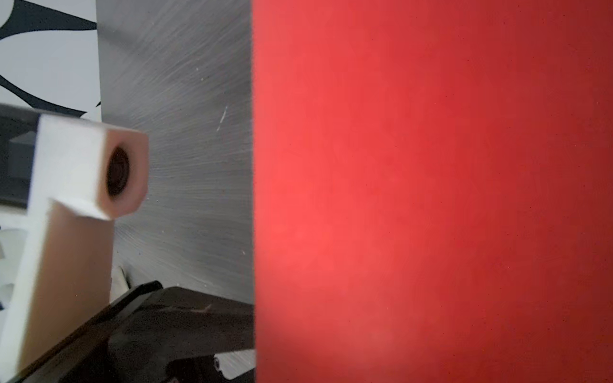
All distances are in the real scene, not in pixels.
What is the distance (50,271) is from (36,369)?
0.031 meters

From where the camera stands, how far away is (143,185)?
5.70 inches

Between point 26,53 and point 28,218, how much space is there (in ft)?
1.967

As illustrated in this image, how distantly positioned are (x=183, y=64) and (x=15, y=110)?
0.174 meters

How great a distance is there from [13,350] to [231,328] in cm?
6.8

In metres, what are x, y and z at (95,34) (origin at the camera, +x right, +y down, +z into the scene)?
(-0.349, -0.243, 0.620)

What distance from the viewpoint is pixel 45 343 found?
122 millimetres

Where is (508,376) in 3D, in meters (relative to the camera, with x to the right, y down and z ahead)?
(0.043, 0.037, 0.060)

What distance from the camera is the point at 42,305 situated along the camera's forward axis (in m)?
0.118

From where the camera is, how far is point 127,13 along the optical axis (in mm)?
417

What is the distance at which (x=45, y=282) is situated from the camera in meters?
0.118

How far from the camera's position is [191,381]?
0.131 m

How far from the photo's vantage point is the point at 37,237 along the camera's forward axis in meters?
0.114

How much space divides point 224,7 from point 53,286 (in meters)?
0.172

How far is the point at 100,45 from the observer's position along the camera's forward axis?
551mm

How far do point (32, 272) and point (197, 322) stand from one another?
5.3cm

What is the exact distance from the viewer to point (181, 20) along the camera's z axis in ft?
0.909

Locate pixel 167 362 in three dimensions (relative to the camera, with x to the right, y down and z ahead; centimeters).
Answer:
(-5.0, 5.9, 12.0)
